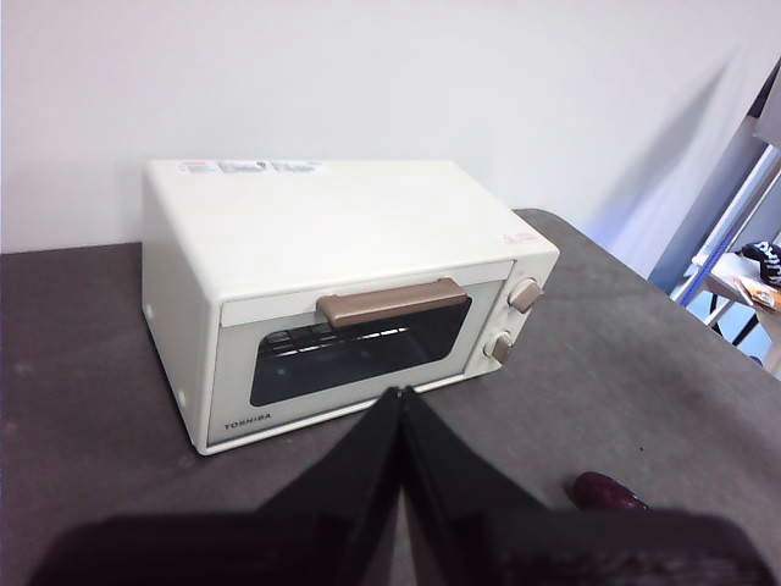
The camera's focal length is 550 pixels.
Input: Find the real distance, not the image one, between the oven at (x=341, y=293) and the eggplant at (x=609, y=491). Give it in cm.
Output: I'd say 34.0 cm.
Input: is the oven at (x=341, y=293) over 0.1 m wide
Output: Yes.
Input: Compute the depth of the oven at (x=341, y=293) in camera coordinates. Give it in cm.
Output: Around 43.9 cm.
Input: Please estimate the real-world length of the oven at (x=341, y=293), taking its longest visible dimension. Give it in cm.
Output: Around 40.3 cm, longest side.
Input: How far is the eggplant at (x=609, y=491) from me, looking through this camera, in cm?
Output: Somewhere near 55.1 cm.
